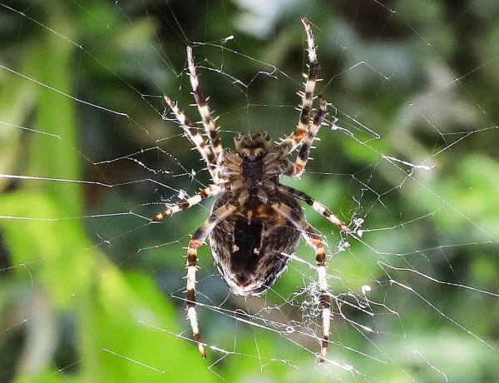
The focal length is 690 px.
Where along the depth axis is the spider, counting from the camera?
5.5 cm
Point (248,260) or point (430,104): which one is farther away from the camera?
point (430,104)
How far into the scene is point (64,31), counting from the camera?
6.6 cm
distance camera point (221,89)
7.3 cm
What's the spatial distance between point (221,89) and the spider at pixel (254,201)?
2.1 cm
